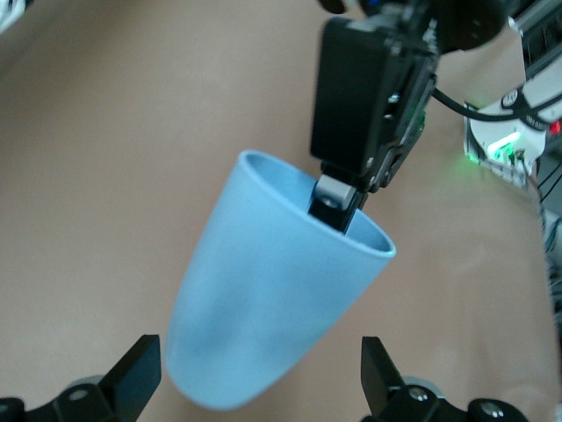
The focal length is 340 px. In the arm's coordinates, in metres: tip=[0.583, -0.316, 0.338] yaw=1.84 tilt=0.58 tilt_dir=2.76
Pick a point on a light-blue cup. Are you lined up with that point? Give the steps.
Light-blue cup: at (274, 276)
Spot straight below the gripper: (221, 344)
Gap right in the image ≈ 0.019 m
Gap up in the image ≈ 0.040 m
Image right, in the arm's axes = (cos(yaw), sin(yaw)) = (cos(1.84), sin(1.84)) = (-0.266, 0.964)
Image up, in the arm's axes = (-sin(yaw), cos(yaw)) = (-0.964, -0.266)
Move = gap right · image right + gap up · image up = 0.019 · (-0.266, 0.964) + 0.040 · (-0.964, -0.266) = (-0.044, 0.008) m
Target = tip + move = (0.583, -0.316) + (-0.044, 0.008) = (0.539, -0.308) m
Distance to move = √((-0.044)² + 0.008²) = 0.045 m
Lined up (within 0.02 m)? 0.045 ≥ 0.02, so no
